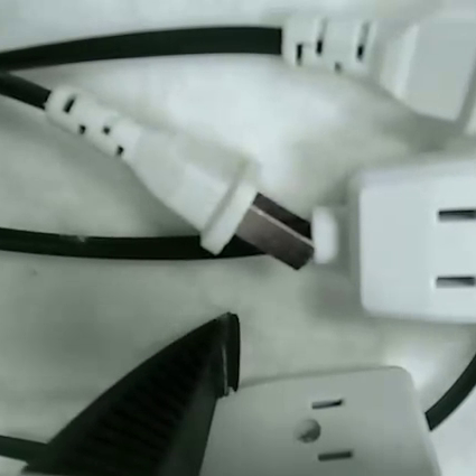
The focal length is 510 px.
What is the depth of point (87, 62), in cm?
10.0
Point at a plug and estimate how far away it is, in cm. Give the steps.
Location: (203, 179)
Endpoints: (113, 109), (302, 265)
Apparent size = √((302 - 113)² + (265 - 109)²) = 245 px
Actual size ≈ 4.5 cm
Distance = focal length · actual size / apparent size = 510 · 4.5 / 245 = 9.4 cm
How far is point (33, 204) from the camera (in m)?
0.11
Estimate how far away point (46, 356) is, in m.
0.13
